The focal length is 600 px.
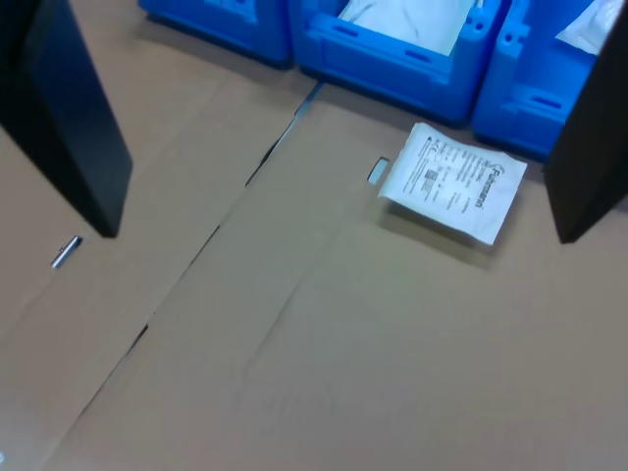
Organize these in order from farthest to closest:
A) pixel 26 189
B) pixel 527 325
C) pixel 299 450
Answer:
pixel 26 189, pixel 527 325, pixel 299 450

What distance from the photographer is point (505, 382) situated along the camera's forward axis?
1.239ft

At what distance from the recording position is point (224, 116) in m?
0.499

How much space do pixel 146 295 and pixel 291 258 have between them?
0.101 metres

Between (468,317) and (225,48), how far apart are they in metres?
0.319

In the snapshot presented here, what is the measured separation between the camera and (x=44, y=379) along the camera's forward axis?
374mm

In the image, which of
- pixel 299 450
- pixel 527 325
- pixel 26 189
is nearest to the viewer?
pixel 299 450

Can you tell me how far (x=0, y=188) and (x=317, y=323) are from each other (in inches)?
10.18

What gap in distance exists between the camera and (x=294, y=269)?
0.420 m

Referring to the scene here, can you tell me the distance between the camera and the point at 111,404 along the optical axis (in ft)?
1.202

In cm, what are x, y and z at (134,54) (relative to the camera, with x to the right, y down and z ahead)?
(-16.0, -15.8, 53.7)

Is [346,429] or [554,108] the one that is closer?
[346,429]

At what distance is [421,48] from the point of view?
0.452 metres

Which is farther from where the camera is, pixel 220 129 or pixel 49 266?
pixel 220 129

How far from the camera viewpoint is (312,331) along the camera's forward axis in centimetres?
39.5

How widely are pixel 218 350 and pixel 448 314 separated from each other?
15.3 centimetres

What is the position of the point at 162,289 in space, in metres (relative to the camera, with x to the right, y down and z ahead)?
(-0.104, 0.038, 0.410)

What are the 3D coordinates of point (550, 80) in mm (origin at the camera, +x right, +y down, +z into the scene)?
(192, -126, 502)

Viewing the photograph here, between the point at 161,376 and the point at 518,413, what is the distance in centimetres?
21.8

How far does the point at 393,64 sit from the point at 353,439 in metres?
0.269

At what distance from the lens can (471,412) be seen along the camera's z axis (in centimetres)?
36.7

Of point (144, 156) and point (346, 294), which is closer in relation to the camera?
point (346, 294)

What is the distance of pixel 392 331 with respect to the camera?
0.396 m
